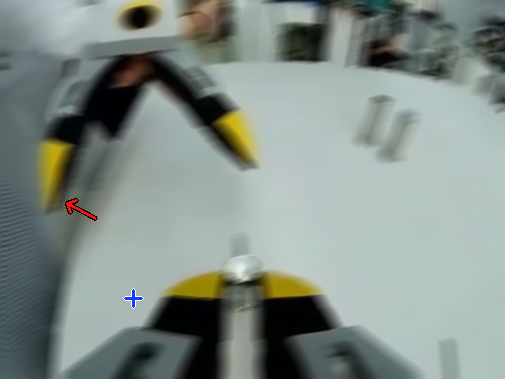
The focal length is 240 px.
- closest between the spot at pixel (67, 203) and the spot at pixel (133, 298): The spot at pixel (133, 298)
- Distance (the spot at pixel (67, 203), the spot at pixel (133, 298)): 13.4 centimeters
